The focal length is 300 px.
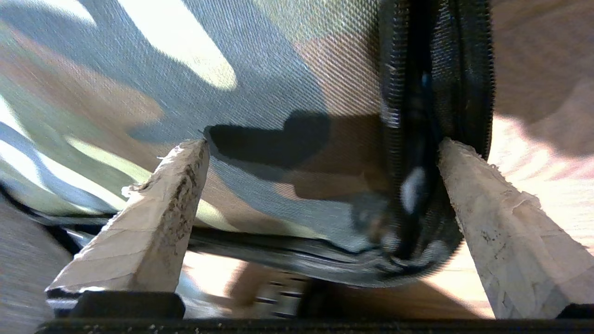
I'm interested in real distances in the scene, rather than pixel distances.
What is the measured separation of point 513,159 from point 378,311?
0.299m

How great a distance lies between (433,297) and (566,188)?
210mm

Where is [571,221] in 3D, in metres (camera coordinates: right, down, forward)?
(0.253, 0.048, 0.273)

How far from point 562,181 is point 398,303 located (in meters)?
0.262

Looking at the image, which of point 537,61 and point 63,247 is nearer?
point 537,61

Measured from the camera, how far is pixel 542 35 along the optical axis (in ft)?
0.697

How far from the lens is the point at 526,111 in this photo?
0.790ft

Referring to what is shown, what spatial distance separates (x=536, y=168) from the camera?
26.0cm

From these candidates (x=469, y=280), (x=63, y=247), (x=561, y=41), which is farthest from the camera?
(x=63, y=247)

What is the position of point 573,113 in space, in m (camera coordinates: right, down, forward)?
(0.215, -0.044, 0.229)

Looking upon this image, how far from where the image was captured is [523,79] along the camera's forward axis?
231 millimetres

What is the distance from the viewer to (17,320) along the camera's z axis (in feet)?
1.605

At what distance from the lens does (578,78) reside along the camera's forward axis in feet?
0.713

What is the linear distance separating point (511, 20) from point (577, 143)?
0.115m

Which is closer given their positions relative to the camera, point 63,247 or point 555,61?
point 555,61

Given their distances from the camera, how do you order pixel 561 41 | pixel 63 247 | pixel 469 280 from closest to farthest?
pixel 561 41 → pixel 469 280 → pixel 63 247

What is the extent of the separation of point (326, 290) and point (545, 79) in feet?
1.103

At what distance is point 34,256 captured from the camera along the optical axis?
51.4 centimetres

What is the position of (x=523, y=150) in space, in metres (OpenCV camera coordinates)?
(0.197, -0.016, 0.257)

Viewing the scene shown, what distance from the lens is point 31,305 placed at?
1.656 ft

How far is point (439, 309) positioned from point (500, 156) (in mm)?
241

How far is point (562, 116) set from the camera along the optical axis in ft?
0.765
